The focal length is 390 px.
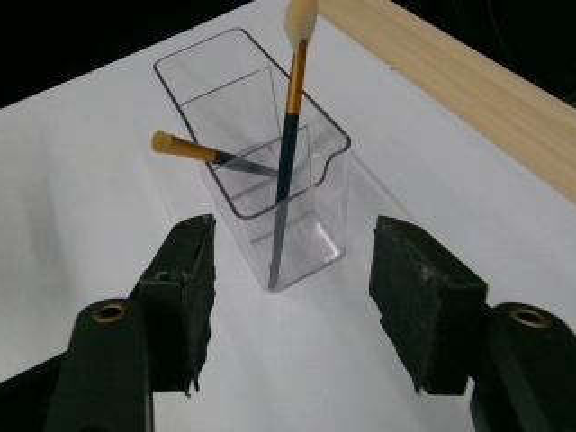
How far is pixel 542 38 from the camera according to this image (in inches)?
48.07

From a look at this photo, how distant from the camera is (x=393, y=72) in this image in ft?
1.203

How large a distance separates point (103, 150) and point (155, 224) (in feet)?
0.359

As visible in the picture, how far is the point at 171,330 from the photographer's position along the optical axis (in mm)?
71

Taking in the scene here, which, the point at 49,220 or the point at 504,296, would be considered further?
the point at 49,220

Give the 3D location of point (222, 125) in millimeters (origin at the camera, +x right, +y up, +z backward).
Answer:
(-41, 57, -242)

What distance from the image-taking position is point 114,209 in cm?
30.5

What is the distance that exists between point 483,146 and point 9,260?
375 mm

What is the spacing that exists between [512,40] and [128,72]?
1272mm

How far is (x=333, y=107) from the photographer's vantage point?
348mm

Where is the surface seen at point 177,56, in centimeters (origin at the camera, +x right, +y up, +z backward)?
(-6.9, 9.9, -23.7)

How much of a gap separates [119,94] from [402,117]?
0.912ft

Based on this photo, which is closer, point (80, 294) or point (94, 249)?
point (80, 294)

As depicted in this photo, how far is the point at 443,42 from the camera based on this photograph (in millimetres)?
427

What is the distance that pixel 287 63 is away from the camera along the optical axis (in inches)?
15.42

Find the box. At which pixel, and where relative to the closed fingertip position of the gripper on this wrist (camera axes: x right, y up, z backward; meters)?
[297, 236], offset (0.006, -0.005, -0.101)

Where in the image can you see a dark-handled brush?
(288, 135)

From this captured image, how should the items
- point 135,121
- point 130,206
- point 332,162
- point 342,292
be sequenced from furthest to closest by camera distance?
1. point 135,121
2. point 130,206
3. point 342,292
4. point 332,162

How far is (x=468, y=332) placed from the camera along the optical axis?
7.3cm
